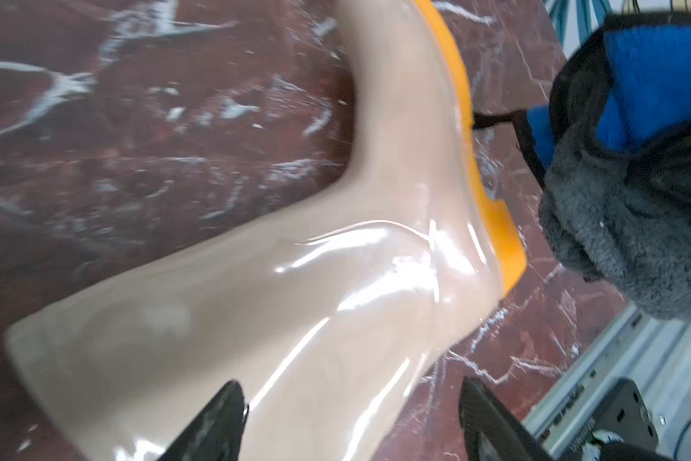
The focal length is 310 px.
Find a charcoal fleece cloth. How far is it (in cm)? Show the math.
Pixel: (659, 74)
Endpoints: (626, 25), (657, 316)
Span in the image = √((657 − 626)² + (316 − 25)²) = 293 px
Physical span ≈ 12.6 cm
Distance from the camera = focal length × physical span ÷ span in the image = 310 × 12.6 ÷ 293 = 13.3 cm
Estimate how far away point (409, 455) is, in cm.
22.4
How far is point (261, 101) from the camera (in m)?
0.229
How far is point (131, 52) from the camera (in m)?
0.198
